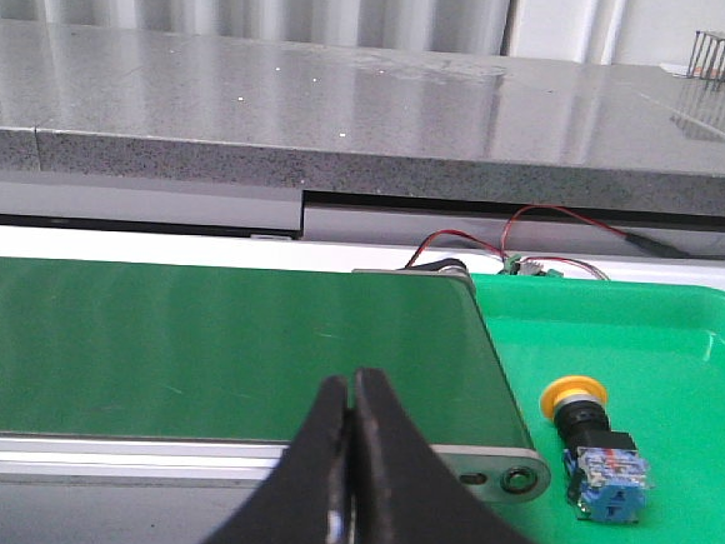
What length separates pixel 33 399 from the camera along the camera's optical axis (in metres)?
0.275

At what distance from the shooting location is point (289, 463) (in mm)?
83

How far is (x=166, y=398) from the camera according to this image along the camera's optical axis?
282 millimetres

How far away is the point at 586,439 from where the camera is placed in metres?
0.321

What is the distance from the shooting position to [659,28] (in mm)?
1015

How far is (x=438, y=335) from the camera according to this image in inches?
13.21

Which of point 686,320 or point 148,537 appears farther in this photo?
point 686,320

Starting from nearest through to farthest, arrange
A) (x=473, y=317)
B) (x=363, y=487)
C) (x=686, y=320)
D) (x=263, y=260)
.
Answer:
(x=363, y=487)
(x=473, y=317)
(x=686, y=320)
(x=263, y=260)

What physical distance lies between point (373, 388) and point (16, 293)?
0.308 m

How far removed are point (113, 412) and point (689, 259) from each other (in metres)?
0.508

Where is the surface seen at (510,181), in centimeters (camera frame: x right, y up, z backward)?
(12.6, 7.6, -51.9)

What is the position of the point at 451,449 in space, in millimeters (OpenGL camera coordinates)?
(38, -75, -263)

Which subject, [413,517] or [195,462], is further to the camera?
[195,462]

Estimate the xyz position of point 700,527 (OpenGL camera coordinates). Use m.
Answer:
(0.169, -0.127, -0.313)

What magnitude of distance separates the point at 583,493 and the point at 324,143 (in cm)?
33.4

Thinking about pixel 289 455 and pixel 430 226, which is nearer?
pixel 289 455

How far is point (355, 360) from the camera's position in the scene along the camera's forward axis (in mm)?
313

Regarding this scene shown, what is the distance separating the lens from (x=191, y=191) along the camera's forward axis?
0.532 m

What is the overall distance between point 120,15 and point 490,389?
100.3 cm

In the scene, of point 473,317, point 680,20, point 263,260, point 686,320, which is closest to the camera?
point 473,317

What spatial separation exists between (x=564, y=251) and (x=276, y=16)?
0.709 metres

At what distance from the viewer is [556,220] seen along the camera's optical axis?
552 mm

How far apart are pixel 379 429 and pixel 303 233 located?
0.473 metres
